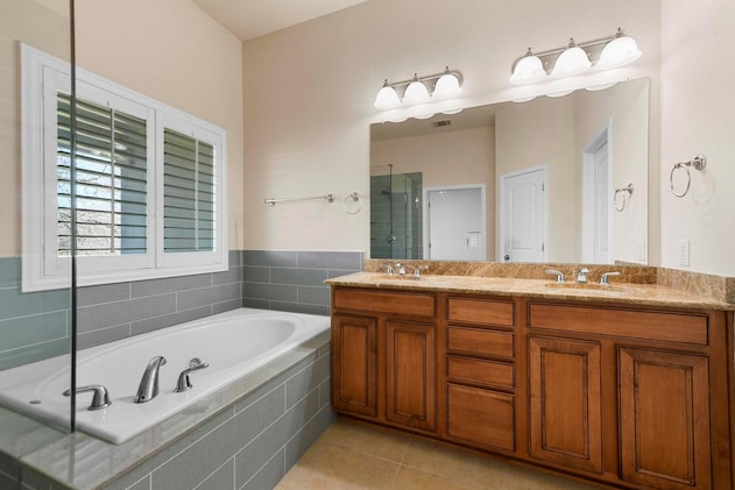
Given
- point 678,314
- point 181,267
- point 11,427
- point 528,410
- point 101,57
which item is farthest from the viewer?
point 181,267

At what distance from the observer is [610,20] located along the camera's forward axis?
5.67ft

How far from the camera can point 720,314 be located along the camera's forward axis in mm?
1183

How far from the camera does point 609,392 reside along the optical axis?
4.34 feet

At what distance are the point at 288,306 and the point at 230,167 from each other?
4.18ft

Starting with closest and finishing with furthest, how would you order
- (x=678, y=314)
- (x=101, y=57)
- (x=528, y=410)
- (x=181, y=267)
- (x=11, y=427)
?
(x=11, y=427)
(x=678, y=314)
(x=528, y=410)
(x=101, y=57)
(x=181, y=267)

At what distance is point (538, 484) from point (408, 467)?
0.61 m

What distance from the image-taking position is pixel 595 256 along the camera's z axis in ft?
5.86

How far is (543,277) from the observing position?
6.18ft

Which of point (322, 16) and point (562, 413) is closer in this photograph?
point (562, 413)

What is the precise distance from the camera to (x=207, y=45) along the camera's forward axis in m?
2.46

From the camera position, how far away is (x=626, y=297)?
129cm

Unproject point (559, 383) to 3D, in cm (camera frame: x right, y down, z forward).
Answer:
(86, 62, 140)

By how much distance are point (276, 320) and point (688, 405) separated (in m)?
2.23

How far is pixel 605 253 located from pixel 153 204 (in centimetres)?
276

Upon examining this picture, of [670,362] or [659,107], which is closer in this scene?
[670,362]

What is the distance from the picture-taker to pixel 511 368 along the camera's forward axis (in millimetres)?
1482

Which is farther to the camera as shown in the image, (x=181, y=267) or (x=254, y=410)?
(x=181, y=267)

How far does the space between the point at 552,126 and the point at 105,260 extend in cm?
274

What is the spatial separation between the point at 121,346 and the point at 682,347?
105 inches

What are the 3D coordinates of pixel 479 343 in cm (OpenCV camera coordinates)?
(55, 49, 155)

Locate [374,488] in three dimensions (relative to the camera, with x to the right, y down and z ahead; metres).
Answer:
(0.03, 1.13, 1.47)

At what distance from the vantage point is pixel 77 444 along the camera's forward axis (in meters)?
0.95
